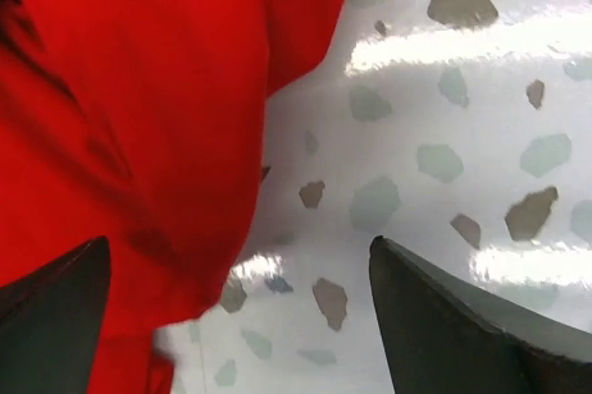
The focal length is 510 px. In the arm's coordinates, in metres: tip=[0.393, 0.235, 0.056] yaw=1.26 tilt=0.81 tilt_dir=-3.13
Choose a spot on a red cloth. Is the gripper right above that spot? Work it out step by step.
Red cloth: pixel (63, 49)
Where the gripper would land: (238, 252)
Error right in the image: about -0.030 m
Error up in the image: about 0.054 m
Image right, in the arm's axes = (cos(yaw), sin(yaw)) = (cos(1.26), sin(1.26)) = (0.306, 0.952)
Image up, in the arm's axes = (-sin(yaw), cos(yaw)) = (-0.952, 0.306)
Move = error right * image right + error up * image up = -0.030 * (0.306, 0.952) + 0.054 * (-0.952, 0.306) = (-0.061, -0.012) m
Goal = tip + move = (0.393, 0.235) + (-0.061, -0.012) = (0.332, 0.223) m
Length of the move = sqrt((-0.061)^2 + (-0.012)^2) = 0.062 m
Lined up (within 0.02 m)? 0.062 >= 0.02, so no
